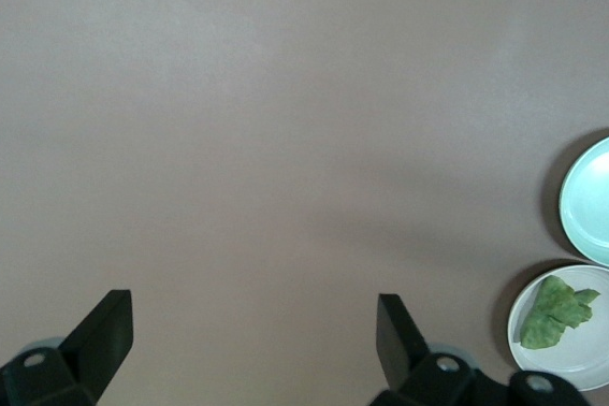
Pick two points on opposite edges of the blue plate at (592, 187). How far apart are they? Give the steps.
Physical size ≈ 15.5 cm
Opposite edges: (590, 148), (590, 258)
Apparent size = 258 - 148 = 110 px
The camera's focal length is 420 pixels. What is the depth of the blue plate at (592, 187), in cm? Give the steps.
Distance from the camera = focal length · physical size / apparent size = 420 · 15.5 / 110 = 59.2 cm
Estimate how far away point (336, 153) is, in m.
0.604
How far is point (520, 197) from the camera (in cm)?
60.0
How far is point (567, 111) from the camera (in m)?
0.581
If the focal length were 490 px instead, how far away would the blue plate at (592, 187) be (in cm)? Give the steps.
Distance from the camera = focal length · physical size / apparent size = 490 · 15.5 / 110 = 69.0 cm
